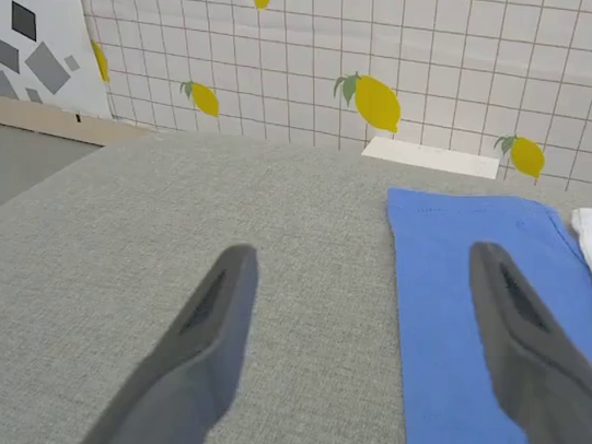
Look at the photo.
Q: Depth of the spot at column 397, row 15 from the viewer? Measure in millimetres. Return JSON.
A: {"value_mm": 832}
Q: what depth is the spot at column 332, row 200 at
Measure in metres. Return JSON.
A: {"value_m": 0.355}
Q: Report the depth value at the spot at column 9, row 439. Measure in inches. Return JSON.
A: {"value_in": 8.3}
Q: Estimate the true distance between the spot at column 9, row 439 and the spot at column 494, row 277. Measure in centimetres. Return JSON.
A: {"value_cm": 19.5}
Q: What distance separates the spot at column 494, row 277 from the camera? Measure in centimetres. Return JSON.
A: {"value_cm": 10.4}
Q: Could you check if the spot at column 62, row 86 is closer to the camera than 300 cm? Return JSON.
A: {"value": true}
